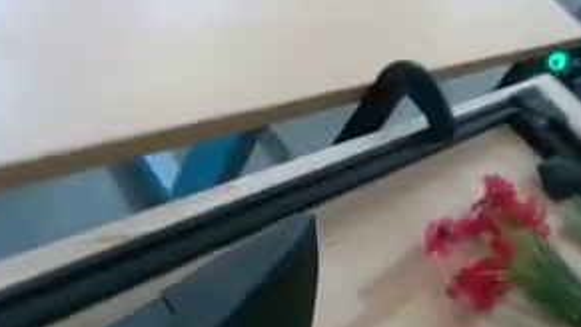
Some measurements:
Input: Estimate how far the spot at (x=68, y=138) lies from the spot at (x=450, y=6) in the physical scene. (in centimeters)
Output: approximately 56.1 cm
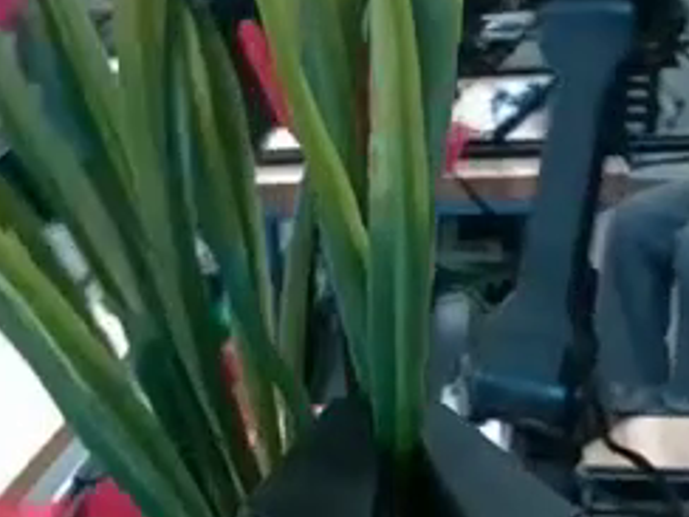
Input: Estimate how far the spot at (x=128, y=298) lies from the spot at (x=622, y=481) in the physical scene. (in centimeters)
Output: approximately 65.5 cm
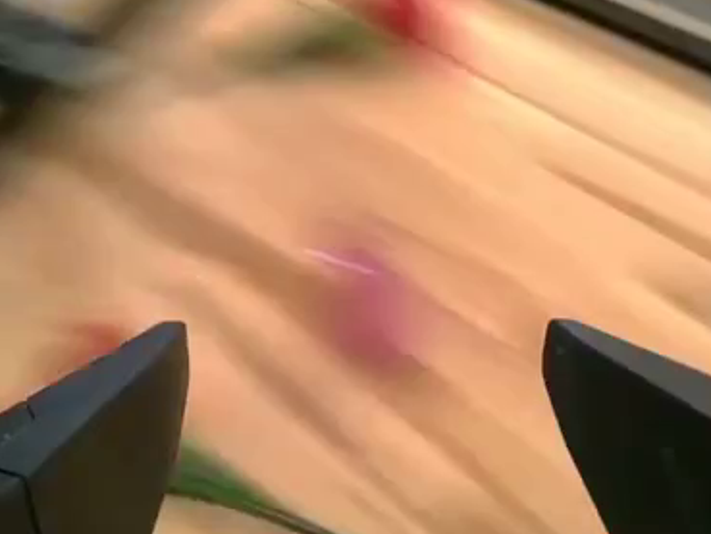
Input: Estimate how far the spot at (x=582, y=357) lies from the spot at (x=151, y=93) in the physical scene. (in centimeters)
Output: approximately 54.9 cm
